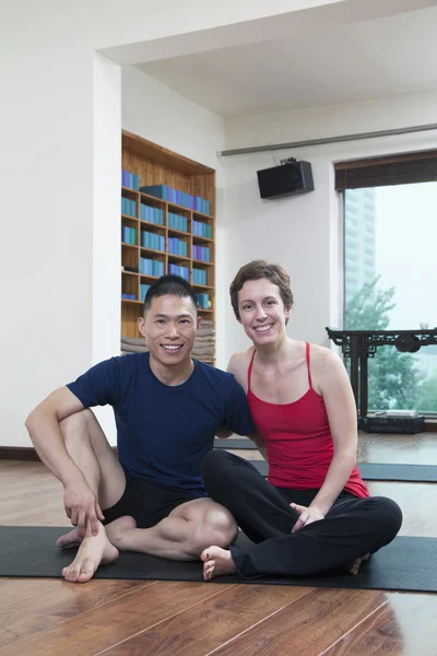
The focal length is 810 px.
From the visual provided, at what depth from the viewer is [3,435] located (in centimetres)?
509

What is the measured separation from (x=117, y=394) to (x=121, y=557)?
462mm

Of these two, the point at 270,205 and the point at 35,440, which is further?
the point at 270,205

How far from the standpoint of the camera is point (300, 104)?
756 centimetres

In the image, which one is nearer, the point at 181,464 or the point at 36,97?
the point at 181,464

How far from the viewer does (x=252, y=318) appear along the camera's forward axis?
224 cm

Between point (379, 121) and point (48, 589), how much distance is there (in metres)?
6.19

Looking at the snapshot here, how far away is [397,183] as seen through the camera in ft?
24.4

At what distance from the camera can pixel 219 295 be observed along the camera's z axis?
26.1ft

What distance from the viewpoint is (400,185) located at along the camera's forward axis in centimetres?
749

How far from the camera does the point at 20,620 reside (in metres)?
1.77

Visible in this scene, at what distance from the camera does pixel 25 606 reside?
6.11ft

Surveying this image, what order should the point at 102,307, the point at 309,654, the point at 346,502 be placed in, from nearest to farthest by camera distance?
the point at 309,654 → the point at 346,502 → the point at 102,307

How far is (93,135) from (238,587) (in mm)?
3510

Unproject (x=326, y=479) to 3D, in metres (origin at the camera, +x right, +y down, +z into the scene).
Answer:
(0.29, 0.40, 2.16)

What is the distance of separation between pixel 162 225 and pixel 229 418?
4.79 meters

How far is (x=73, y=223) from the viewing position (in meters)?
4.92

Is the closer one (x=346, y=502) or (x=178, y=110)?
(x=346, y=502)

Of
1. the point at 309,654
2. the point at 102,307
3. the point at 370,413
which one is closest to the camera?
the point at 309,654

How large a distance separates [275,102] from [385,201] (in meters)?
1.37

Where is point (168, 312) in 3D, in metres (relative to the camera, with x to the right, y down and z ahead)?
(-0.14, -0.04, 2.30)

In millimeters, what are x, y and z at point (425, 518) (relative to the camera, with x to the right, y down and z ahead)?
(758, 698, 2980)

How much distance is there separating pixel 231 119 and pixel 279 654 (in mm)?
7011
